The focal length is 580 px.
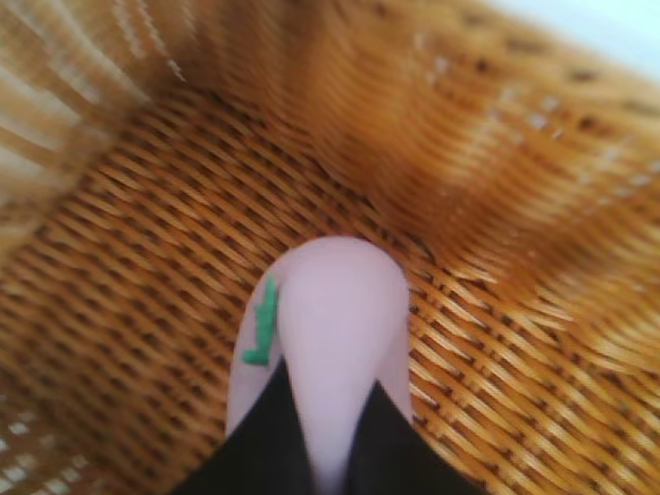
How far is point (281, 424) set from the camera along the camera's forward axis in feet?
0.286

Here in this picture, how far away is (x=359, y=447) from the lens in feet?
0.269

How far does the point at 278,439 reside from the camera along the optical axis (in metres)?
0.083

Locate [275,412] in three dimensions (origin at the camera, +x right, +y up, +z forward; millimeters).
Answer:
(-8, -25, 90)

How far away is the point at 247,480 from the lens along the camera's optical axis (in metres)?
0.072

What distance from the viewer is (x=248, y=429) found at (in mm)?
85

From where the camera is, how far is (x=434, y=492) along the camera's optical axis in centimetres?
7.1

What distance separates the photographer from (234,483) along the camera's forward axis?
0.235 feet

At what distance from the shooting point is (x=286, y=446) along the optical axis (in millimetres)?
81

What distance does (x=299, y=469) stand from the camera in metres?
0.076
